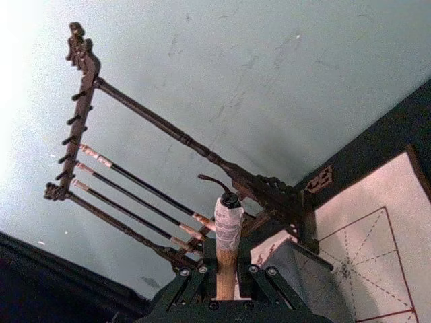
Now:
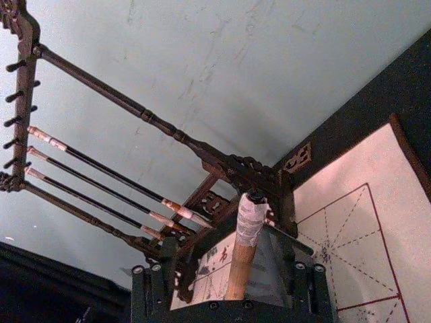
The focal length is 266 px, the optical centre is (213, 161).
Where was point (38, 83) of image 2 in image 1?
[91, 107]
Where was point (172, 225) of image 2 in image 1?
[200, 237]
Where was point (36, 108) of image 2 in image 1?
[86, 128]
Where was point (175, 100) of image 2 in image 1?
[206, 123]
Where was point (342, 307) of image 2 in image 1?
[361, 319]
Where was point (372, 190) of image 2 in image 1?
[389, 213]
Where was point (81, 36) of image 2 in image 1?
[127, 66]
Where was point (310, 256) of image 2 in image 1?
[331, 271]
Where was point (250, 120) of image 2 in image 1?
[275, 143]
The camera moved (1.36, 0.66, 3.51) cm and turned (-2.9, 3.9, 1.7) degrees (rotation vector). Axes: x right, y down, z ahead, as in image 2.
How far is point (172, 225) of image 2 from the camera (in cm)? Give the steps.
Same point in image 1: (200, 237)
Lens distortion: small
Corrected for the turn = (200, 237) rotated by (2.9, -3.9, -1.7) degrees = (184, 224)
Disparity in x = 184 - 172 = 12 px
Pixels from centre = 184 - 213 = -29 px
Depth = (focal length × move right - pixels from centre × move ahead) / disparity = (266 × 1.36 - (-29) × 3.51) / 12 = (361.76 - (-101.79)) / 12 = 463.55 / 12 = 38.6 cm
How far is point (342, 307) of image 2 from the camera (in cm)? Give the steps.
Same point in image 1: (361, 319)
Lens distortion: small
Corrected for the turn = (361, 319) rotated by (2.9, -3.9, -1.7) degrees = (339, 292)
Disparity in y = 292 - 307 = -15 px
Pixels from centre = 292 - 161 = 131 px
Depth = (focal length × move down - pixels from centre × move ahead) / disparity = (266 × 0.66 - 131 × 3.51) / (-15) = (175.56 - 459.81) / (-15) = -284.25 / (-15) = 18.9 cm
